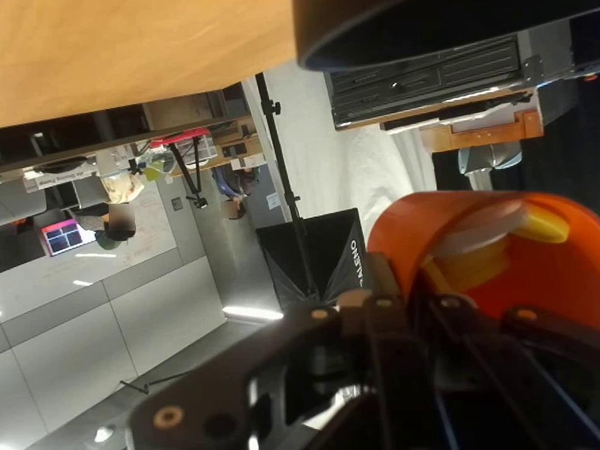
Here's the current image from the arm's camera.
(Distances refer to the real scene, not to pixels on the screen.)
**Question:** how far away is the spot at pixel (258, 390) from the spot at pixel (116, 272)
**Answer:** ~5.37 m

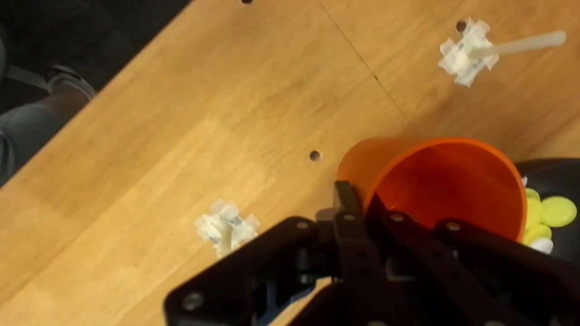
**Question:** how far away is the spot at pixel (71, 52) from the spot at pixel (240, 112)
**Answer:** ~0.90 m

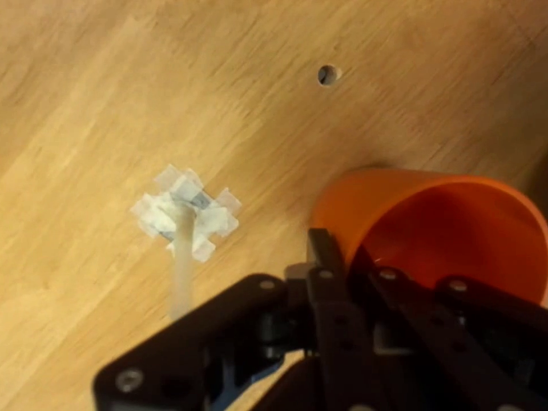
**Question:** how far away is the spot at pixel (401, 244) from the spot at pixel (127, 305)
**Answer:** ~0.15 m

